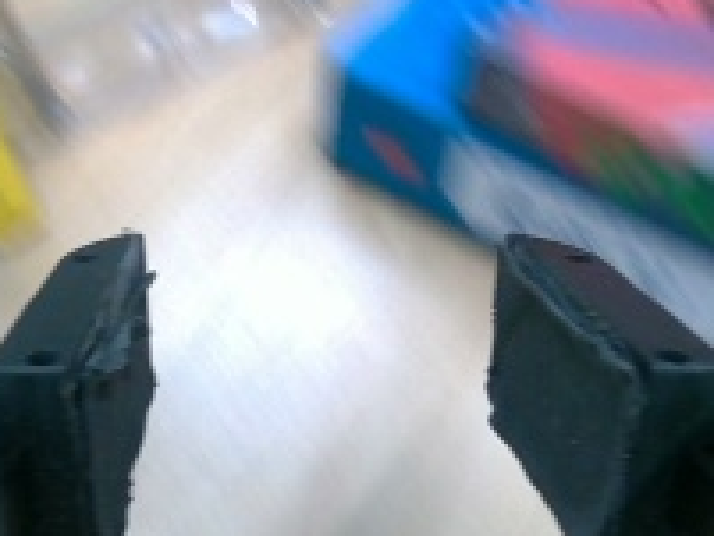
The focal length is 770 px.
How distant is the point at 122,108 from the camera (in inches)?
8.20

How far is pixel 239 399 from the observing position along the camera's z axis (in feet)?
0.511

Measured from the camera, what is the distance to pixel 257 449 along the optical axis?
0.149m

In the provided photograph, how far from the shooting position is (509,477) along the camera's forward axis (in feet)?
0.476

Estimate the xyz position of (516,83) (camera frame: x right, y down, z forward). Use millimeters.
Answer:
(28, -32, 142)

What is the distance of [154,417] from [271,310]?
0.034m

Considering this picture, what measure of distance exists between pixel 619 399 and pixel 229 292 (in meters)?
0.109

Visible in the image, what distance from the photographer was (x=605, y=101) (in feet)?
0.437

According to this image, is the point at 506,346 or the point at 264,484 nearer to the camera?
the point at 506,346

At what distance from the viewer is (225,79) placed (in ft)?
0.698

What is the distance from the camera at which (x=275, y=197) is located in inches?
7.39

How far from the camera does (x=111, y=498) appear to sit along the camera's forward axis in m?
0.082

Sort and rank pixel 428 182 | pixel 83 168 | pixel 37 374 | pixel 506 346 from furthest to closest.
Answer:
pixel 83 168
pixel 428 182
pixel 506 346
pixel 37 374

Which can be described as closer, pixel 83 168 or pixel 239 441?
pixel 239 441

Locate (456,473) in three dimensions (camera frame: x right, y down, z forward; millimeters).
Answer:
(18, 39, 146)

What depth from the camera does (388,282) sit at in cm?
17.2

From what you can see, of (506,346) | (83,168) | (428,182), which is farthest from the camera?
(83,168)

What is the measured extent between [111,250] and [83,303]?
1.6 centimetres

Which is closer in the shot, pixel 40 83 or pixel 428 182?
pixel 428 182

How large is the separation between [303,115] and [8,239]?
3.18 inches

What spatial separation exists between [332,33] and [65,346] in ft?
0.542

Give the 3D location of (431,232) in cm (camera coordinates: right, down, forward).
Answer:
(1.6, -0.8, 18.0)

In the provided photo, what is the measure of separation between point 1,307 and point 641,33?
0.469 ft
